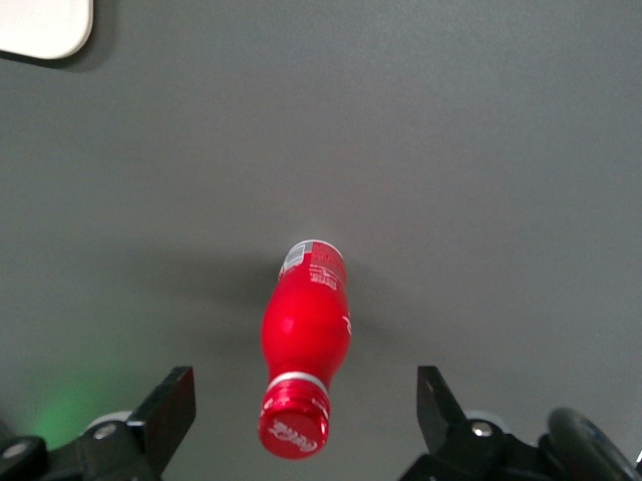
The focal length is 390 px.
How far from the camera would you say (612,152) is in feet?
1.016

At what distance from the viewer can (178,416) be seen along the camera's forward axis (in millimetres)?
126

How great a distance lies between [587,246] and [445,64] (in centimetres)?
19.8

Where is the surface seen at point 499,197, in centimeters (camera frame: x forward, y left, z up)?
(32.0, -14.4, 3.6)

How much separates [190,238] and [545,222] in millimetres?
301

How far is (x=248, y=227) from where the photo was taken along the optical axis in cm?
32.4

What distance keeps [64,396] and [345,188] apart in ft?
1.086

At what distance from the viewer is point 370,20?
279 mm

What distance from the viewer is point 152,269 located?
13.07 inches

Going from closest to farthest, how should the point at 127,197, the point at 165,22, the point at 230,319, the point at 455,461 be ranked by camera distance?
the point at 455,461 < the point at 165,22 < the point at 127,197 < the point at 230,319

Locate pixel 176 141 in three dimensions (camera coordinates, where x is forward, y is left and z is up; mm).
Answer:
(304, 118, 79)

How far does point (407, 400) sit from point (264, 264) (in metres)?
0.194

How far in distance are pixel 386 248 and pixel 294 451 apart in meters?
0.203

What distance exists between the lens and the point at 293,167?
0.311m

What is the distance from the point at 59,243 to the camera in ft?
1.065

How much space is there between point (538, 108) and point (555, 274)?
0.144 m

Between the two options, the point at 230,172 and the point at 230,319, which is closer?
the point at 230,172

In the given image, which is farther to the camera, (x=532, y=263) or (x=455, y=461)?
(x=532, y=263)

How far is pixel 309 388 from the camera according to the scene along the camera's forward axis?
161 mm

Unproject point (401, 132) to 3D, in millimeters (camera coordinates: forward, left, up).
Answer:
(304, -60, 86)

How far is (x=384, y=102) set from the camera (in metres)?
0.298

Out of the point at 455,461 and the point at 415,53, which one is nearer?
the point at 455,461

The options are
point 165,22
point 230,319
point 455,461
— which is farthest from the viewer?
point 230,319
